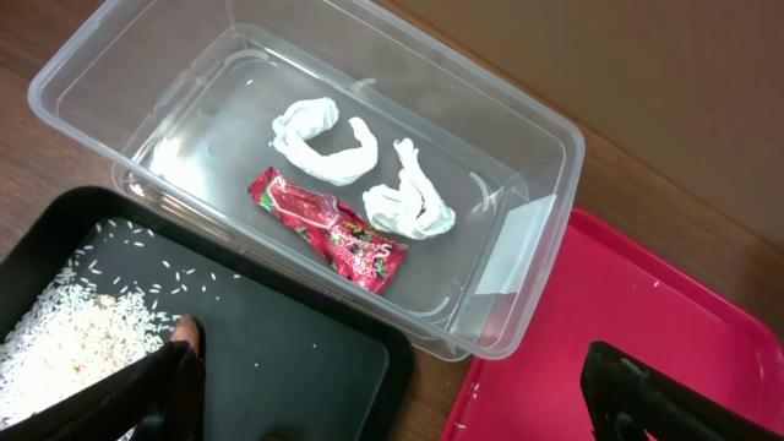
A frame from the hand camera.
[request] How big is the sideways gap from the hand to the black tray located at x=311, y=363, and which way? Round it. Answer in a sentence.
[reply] For the fingers to line up with the black tray located at x=311, y=363, the hand should shift 6 cm left.
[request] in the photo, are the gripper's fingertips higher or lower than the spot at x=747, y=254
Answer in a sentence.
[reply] In the photo, the gripper's fingertips appear lower than the spot at x=747, y=254.
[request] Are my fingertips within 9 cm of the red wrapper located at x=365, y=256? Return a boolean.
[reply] False
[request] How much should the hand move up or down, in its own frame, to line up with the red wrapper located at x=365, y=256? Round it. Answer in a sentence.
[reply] The up/down move of the end effector in its own frame that lines it up with the red wrapper located at x=365, y=256 is 9 cm down.
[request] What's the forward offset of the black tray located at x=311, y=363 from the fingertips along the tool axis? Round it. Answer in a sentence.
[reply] In the pointing direction, the distance still to close between the jaws and the black tray located at x=311, y=363 is 16 cm.
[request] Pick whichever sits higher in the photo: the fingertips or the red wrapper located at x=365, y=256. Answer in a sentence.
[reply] In the photo, the red wrapper located at x=365, y=256 appears higher than the fingertips.
